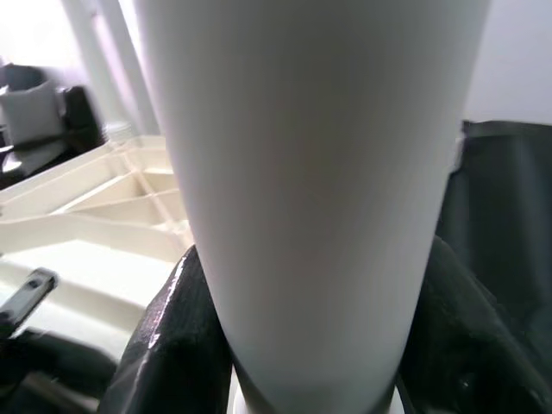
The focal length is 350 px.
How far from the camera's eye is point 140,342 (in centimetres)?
5.5

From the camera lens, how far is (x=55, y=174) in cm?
51.2

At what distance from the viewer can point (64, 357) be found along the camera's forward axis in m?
0.180

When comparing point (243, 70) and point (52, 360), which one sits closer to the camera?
point (243, 70)

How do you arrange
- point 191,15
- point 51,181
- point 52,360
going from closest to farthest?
point 191,15
point 52,360
point 51,181

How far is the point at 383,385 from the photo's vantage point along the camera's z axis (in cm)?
6.1

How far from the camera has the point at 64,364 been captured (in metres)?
0.179

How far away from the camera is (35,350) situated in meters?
0.176

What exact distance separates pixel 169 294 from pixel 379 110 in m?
0.045

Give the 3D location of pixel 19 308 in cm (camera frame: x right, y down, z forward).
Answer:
(-13.1, 5.3, 17.7)

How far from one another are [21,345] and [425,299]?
7.80 inches

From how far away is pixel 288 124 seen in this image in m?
0.046

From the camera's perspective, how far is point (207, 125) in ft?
0.164

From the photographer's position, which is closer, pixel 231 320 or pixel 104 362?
pixel 231 320

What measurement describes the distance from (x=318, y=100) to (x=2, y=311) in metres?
0.200

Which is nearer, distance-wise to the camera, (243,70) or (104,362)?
(243,70)

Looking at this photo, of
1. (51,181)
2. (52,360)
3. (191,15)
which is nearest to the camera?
(191,15)

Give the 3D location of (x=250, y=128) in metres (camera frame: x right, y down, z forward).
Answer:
(-0.004, -0.010, 0.047)

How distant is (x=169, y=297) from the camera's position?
2.38 inches

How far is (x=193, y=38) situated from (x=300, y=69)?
0.047ft

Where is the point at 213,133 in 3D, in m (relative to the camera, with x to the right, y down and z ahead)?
(-0.009, -0.010, 0.050)

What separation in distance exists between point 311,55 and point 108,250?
35.7 centimetres

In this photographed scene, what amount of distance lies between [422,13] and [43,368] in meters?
0.223
